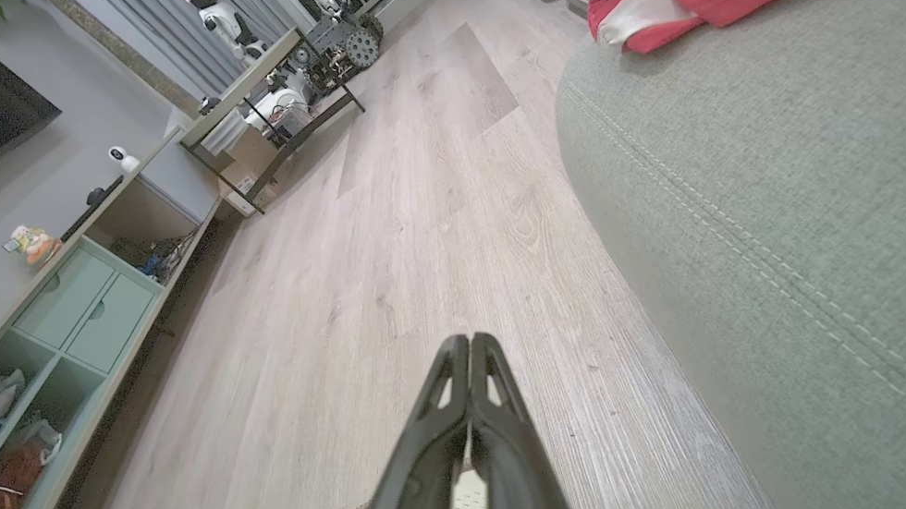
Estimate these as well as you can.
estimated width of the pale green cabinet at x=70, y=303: 13 cm
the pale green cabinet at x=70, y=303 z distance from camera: 147 cm
